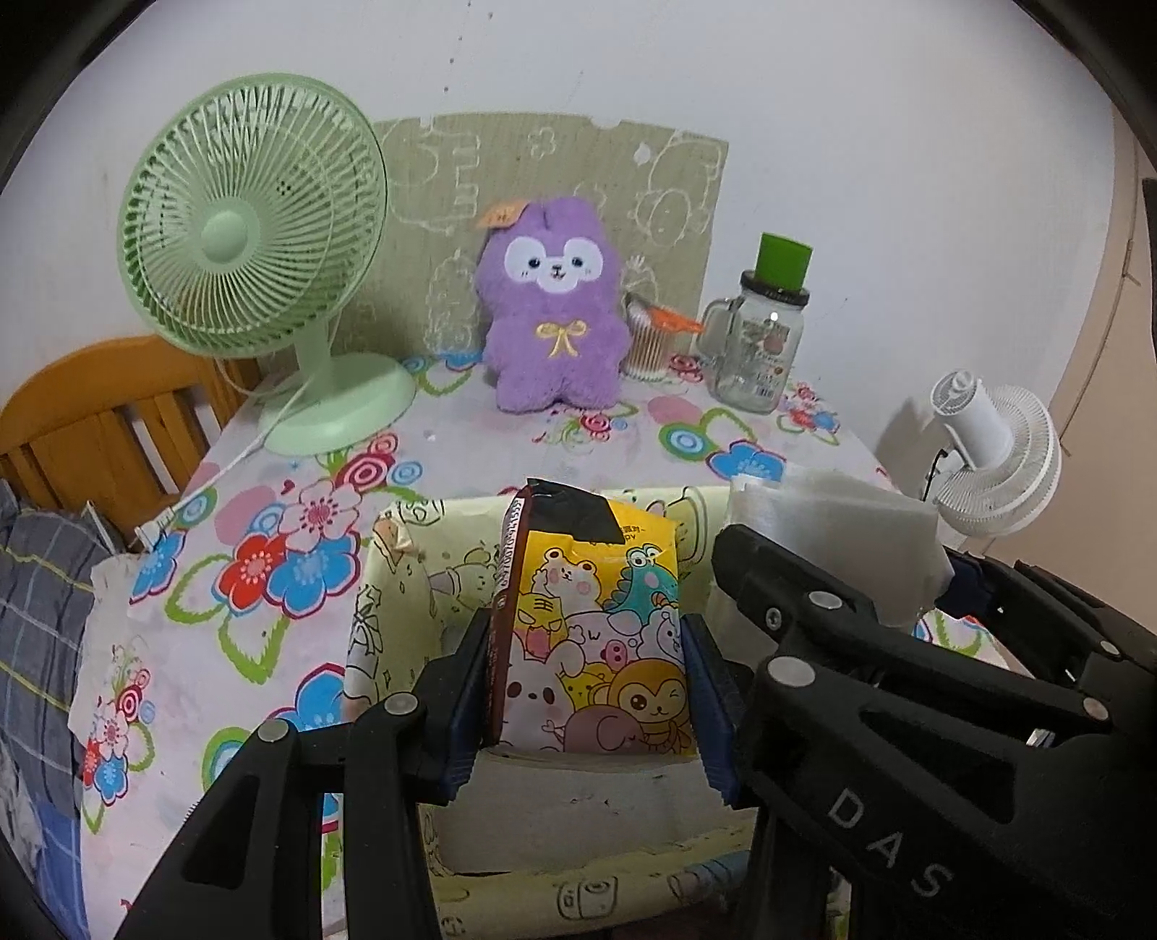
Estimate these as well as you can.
(1) If a camera held a short fixed distance away must tile images to capture a whole object, which of the yellow cartoon-animal tissue pack or the purple plush would need more tiles?
Solution: the purple plush
(2) To tow the purple plush over to the green fan, which way should the robot drag it, left or right?
Solution: left
(3) Placing cropped thumbnails of the green fan and the yellow cartoon-animal tissue pack side by side in their original left-to-right order, which would be at the left end, the yellow cartoon-animal tissue pack or the green fan?
Solution: the green fan
(4) Would a small pan to the right move the green lid closer to the edge of the picture?
Solution: no
(5) Imagine arms parked at each side of the frame. Which arm, left or right, would need to stretch more to reach the green lid?
Solution: left
